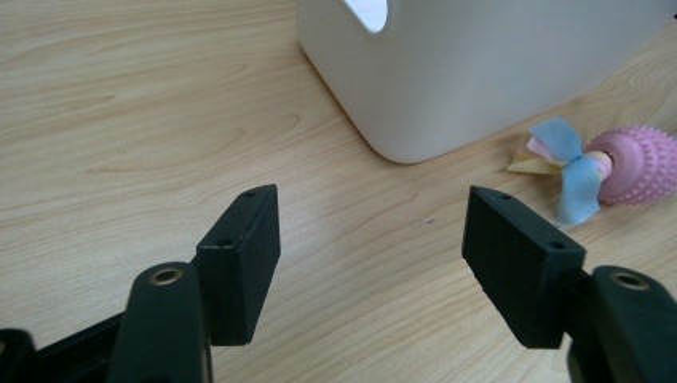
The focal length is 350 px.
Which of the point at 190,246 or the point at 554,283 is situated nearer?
the point at 554,283

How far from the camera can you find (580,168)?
0.231m

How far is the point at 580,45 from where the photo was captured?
8.29 inches

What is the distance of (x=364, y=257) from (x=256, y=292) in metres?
0.141

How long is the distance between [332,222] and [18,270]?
170mm

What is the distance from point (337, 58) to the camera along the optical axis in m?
0.230

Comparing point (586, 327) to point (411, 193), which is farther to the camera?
point (411, 193)

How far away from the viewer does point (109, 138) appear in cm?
22.5

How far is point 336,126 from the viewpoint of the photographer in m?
0.260

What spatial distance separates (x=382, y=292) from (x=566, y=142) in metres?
0.164

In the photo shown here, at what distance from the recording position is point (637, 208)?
0.879ft

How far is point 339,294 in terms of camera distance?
0.660 feet

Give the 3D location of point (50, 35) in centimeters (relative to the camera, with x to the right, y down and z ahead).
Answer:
(-21.8, -11.8, 26.0)

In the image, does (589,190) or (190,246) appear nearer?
(190,246)

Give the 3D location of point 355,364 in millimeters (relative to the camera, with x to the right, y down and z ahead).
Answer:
(9, 92, 185)

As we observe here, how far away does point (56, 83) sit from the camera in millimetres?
239

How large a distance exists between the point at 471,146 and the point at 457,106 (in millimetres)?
84

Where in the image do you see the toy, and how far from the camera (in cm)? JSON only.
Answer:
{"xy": [631, 163], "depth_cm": 22.5}
